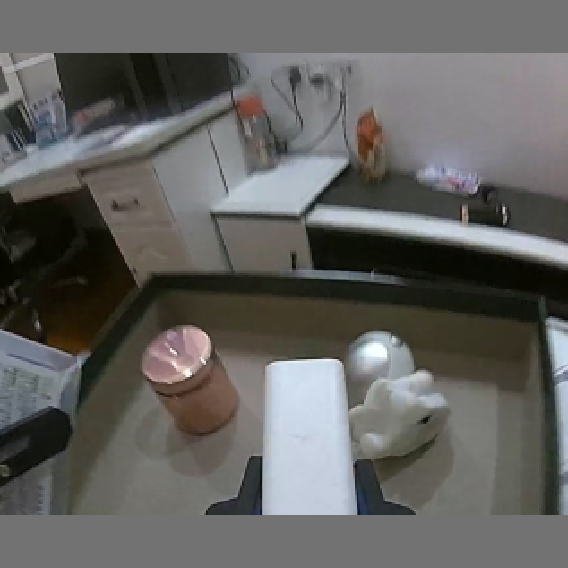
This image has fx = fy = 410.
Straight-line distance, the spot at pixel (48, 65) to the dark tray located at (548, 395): 91.7 inches.
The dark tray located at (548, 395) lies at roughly 6.5 inches from the camera.
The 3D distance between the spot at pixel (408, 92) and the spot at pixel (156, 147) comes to 28.4 inches.
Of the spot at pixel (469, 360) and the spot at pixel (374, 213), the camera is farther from the spot at pixel (374, 213).
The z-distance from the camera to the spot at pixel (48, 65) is 64.3 inches.
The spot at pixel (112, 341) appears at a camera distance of 10.7 inches.
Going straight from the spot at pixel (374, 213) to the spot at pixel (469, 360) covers 33.6 inches.
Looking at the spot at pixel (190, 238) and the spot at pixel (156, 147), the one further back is the spot at pixel (190, 238).
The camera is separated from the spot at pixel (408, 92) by 42.9 inches.
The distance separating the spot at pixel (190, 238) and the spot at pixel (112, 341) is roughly 36.2 inches.
